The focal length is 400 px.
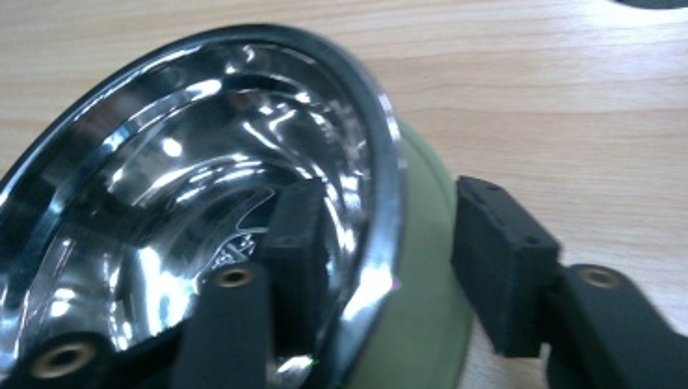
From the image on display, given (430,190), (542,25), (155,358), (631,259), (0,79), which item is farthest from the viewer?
(0,79)

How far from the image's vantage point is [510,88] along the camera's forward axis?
14.2 cm

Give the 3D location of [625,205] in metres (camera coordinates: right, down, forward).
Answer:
(0.079, 0.003, 0.111)

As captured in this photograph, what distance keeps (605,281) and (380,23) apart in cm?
15.2

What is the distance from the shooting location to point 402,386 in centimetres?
10.7

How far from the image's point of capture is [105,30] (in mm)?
281

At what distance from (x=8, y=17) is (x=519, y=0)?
0.427m

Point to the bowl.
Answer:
(196, 179)

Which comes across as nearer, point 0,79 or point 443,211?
point 443,211

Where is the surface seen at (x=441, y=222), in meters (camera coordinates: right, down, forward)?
(0.030, 0.009, 0.124)

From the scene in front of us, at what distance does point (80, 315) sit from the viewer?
141mm

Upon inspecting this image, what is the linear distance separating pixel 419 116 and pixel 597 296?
100 millimetres

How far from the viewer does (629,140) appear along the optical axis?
0.119 meters

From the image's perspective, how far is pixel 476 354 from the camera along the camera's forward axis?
0.107 meters

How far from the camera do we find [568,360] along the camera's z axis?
0.065 meters

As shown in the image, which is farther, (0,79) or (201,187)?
(0,79)

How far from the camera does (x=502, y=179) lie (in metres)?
0.127

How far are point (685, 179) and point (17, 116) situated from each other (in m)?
0.347
